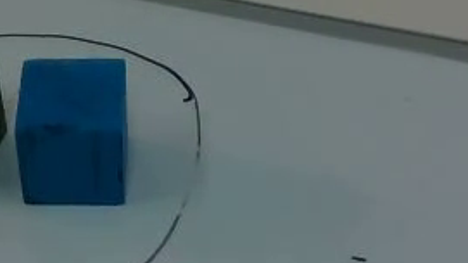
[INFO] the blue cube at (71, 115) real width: 2.0 in
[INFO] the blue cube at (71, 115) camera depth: 18.8 in
